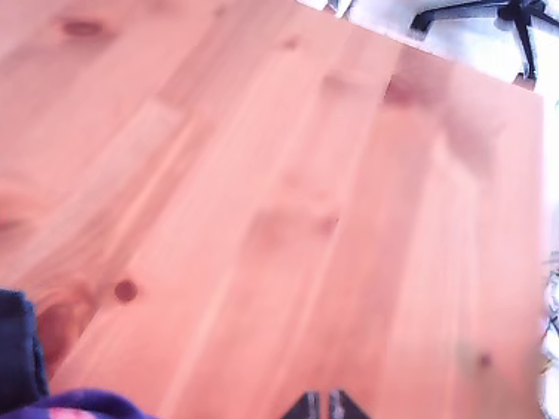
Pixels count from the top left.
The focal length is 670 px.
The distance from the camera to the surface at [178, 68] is 48 centimetres.
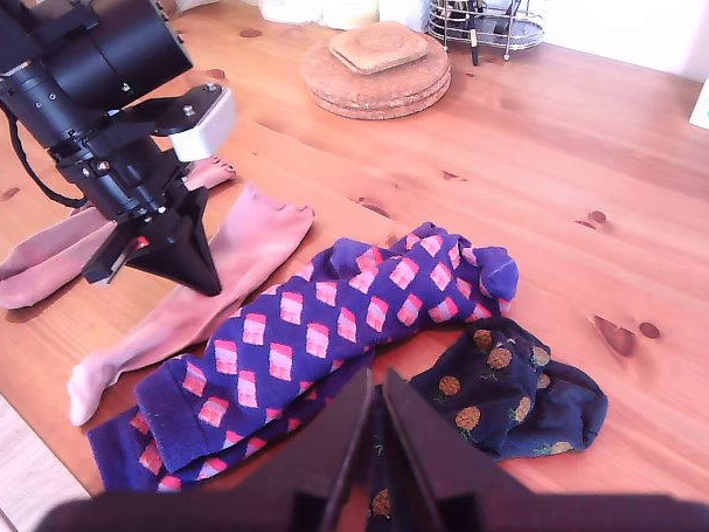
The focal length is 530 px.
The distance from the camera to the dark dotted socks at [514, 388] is 32 centimetres.
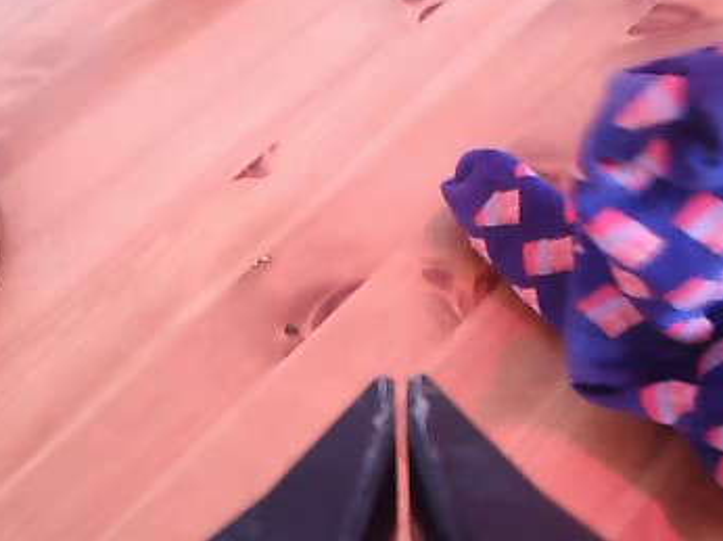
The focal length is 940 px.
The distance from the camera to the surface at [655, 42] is 48 centimetres.
